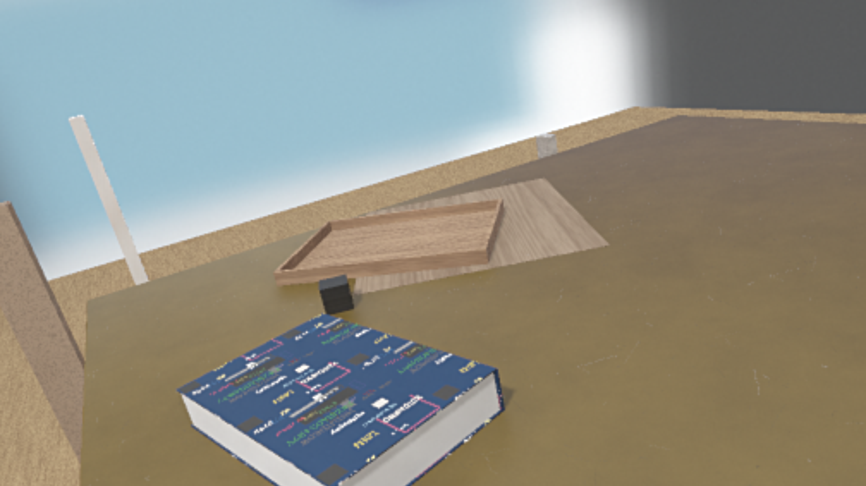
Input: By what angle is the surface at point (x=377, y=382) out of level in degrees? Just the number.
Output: 0
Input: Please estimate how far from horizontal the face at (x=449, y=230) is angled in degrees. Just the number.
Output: 0
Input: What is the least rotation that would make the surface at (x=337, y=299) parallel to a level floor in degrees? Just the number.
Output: 90
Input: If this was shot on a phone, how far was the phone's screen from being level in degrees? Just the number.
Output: 72
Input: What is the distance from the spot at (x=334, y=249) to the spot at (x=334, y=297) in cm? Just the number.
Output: 18.6
